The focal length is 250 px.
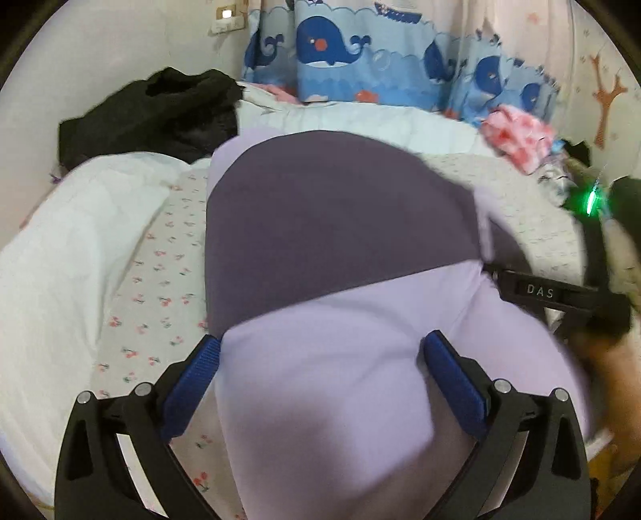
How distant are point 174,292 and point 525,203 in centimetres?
73.9

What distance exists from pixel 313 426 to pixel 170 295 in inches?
9.53

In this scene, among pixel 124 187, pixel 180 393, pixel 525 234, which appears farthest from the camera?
pixel 525 234

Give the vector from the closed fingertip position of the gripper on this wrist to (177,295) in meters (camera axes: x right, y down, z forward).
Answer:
(-0.166, -0.004, 0.119)

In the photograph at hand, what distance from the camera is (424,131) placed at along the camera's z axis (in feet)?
2.15

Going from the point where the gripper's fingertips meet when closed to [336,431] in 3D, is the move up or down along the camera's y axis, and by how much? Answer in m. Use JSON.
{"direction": "down", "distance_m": 0.026}

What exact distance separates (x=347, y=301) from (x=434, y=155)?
66.0 cm

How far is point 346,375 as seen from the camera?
9.2 cm

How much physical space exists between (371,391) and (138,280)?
30.1 centimetres

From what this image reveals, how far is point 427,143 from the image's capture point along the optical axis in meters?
0.63

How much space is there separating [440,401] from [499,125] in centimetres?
98.6

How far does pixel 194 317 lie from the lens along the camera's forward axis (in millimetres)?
210

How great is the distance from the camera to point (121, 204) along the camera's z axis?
0.27 meters

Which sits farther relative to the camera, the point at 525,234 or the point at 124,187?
the point at 525,234

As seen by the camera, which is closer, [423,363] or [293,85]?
[423,363]

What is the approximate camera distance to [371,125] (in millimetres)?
661

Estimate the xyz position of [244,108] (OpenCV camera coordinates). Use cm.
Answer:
(-23.8, -49.3, 61.8)

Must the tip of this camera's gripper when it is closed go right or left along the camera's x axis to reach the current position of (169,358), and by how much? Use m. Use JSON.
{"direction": "left", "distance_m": 0.148}

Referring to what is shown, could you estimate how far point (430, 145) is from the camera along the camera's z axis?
621 millimetres

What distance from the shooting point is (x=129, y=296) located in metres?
0.23

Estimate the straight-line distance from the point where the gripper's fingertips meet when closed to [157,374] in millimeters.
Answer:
178

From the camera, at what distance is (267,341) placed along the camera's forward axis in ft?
0.34

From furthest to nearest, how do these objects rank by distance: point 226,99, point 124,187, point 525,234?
point 226,99 → point 525,234 → point 124,187

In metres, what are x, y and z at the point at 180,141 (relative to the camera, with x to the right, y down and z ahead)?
(-0.342, -0.307, 0.466)

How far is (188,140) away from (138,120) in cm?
14.7

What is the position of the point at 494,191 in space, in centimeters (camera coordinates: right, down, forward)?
(42.3, -19.0, 47.4)

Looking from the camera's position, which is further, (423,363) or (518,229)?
(518,229)
